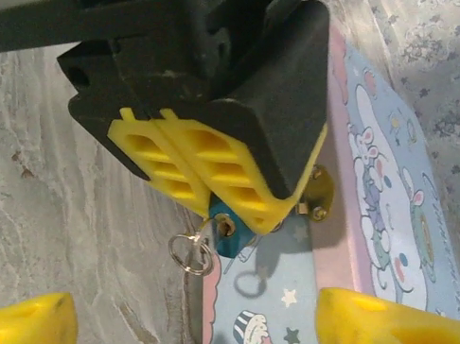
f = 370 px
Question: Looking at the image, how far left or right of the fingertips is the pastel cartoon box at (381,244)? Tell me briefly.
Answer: Estimate: 7.4 cm right.

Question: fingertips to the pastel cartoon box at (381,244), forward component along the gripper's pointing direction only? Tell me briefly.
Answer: 4.9 cm ahead.

